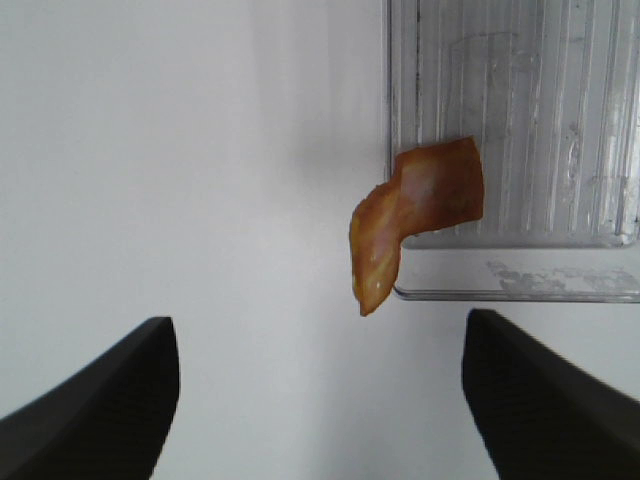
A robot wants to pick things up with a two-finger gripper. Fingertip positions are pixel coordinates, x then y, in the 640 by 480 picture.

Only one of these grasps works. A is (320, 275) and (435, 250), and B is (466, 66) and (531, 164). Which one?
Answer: A

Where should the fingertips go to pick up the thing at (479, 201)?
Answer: [[309, 288], [447, 231]]

